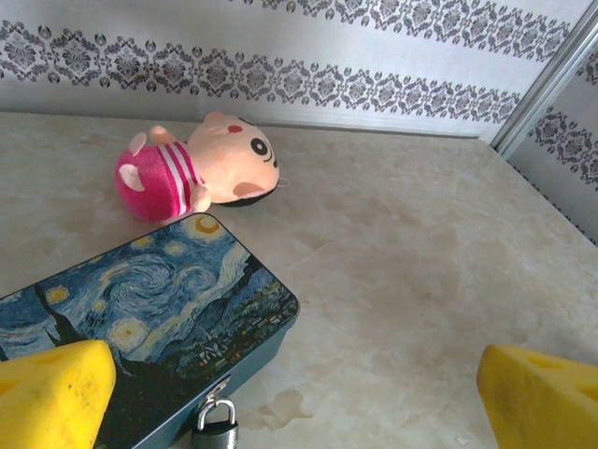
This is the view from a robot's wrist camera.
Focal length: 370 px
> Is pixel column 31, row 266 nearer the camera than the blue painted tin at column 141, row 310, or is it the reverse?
the blue painted tin at column 141, row 310
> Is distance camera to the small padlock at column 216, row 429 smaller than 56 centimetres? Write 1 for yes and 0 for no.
1
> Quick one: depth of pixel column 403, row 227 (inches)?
approximately 19.9 inches
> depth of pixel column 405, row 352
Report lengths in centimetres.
approximately 36.6 centimetres
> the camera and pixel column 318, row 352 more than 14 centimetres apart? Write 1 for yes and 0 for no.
1
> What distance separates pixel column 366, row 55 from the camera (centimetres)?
approximately 58.2 centimetres
